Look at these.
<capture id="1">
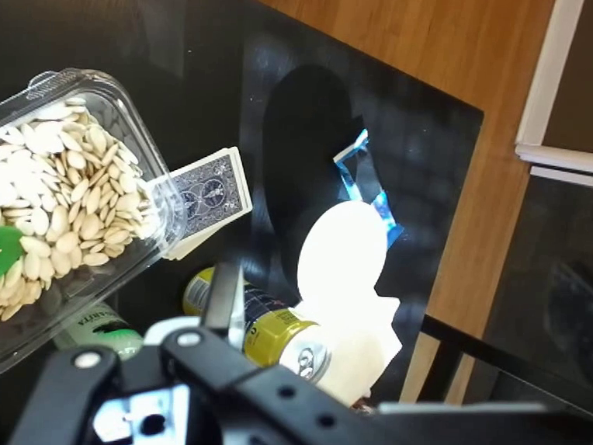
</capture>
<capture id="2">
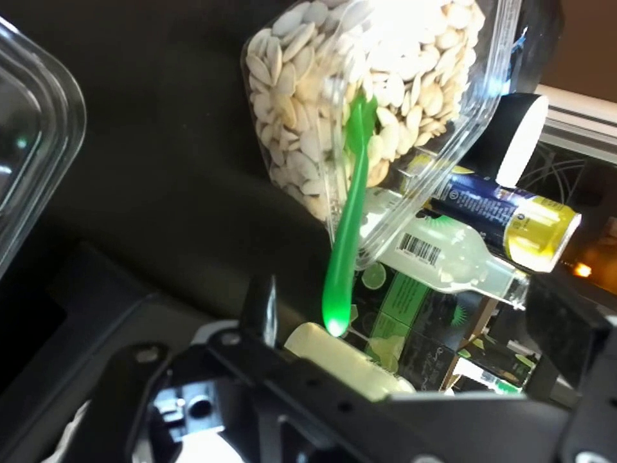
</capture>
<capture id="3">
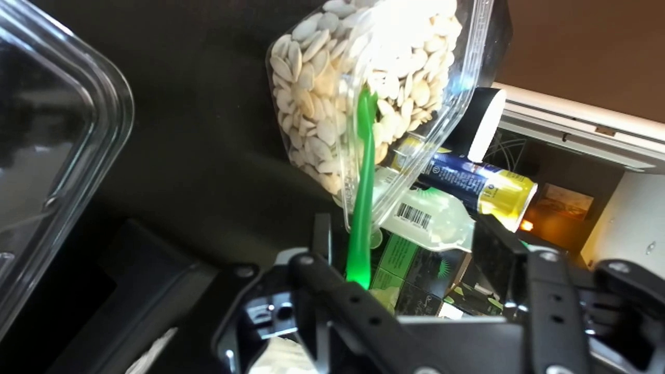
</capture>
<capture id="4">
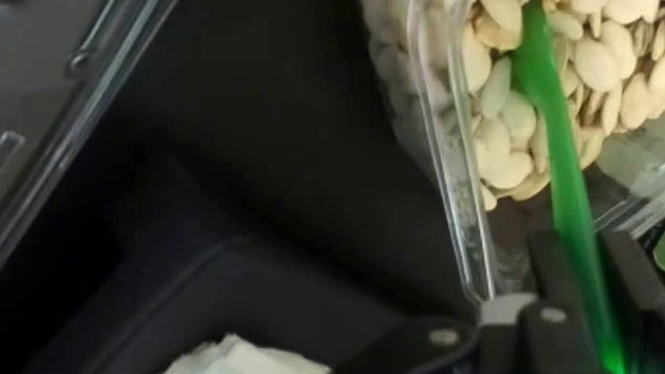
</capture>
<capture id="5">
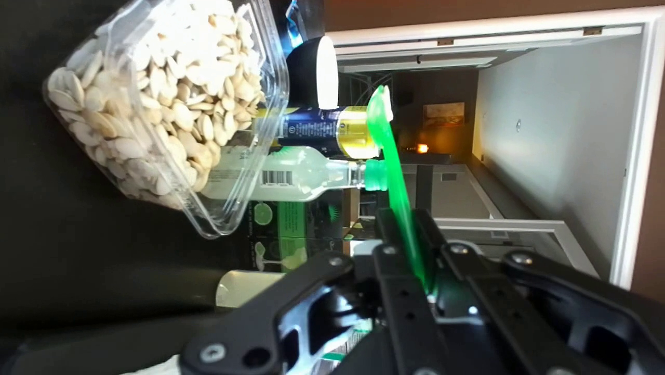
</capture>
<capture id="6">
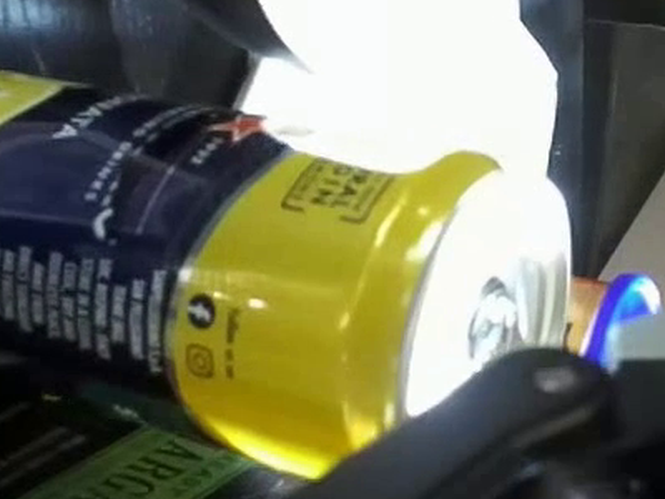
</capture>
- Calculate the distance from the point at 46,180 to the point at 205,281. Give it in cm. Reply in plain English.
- The distance separating the point at 46,180 and the point at 205,281 is roughly 3.9 cm.
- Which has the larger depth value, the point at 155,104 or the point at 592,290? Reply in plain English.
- Between the point at 155,104 and the point at 592,290, the object deeper in the scene is the point at 592,290.
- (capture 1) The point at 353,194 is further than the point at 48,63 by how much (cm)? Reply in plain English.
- The point at 353,194 sits deeper in the scene than the point at 48,63, by 20.7 cm.
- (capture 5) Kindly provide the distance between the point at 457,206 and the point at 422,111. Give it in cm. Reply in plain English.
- Measured point to point, the point at 457,206 and the point at 422,111 are 211.1 cm apart.
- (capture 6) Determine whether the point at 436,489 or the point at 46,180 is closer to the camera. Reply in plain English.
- Of the two, the point at 436,489 and the point at 46,180, the one nearest the camera is the point at 436,489.
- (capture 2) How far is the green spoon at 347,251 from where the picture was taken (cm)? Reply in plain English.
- From the lens, the green spoon at 347,251 is about 17.1 cm away.
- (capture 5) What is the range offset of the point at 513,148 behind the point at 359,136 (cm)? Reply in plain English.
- The extra depth of the point at 513,148 over the point at 359,136 is 441.9 cm.
